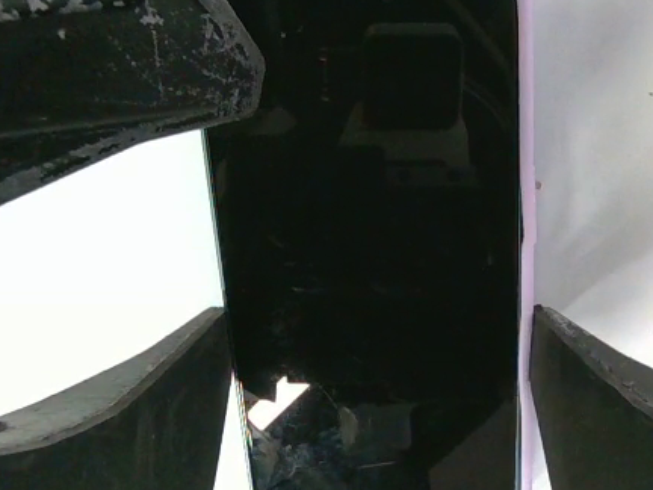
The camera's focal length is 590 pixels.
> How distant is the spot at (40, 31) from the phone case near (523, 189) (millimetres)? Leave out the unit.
103
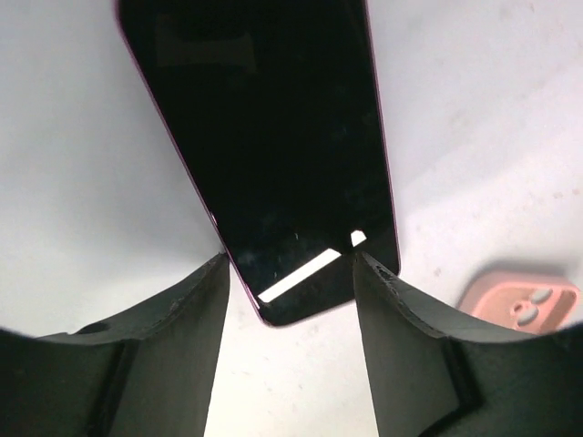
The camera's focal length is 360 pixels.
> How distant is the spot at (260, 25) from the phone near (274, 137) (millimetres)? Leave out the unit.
37
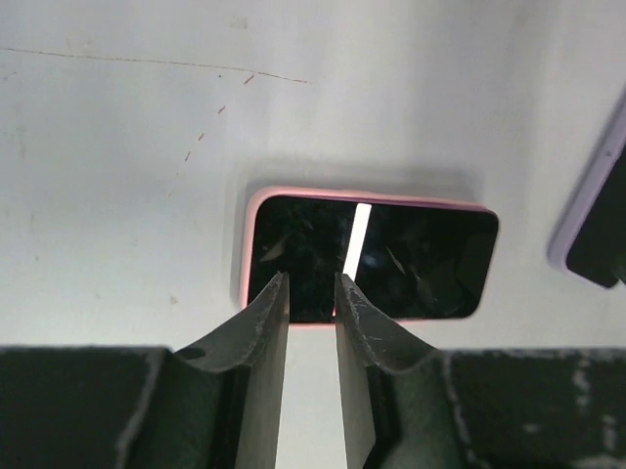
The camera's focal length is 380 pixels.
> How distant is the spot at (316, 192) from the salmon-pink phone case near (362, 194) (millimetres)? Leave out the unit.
26
